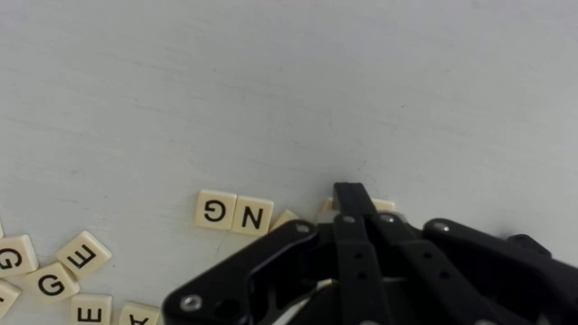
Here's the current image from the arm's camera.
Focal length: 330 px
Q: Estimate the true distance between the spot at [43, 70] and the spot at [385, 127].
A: about 161mm
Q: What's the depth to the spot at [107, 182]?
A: about 160mm
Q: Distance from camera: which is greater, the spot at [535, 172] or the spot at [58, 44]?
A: the spot at [535, 172]
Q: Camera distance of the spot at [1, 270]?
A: about 160mm
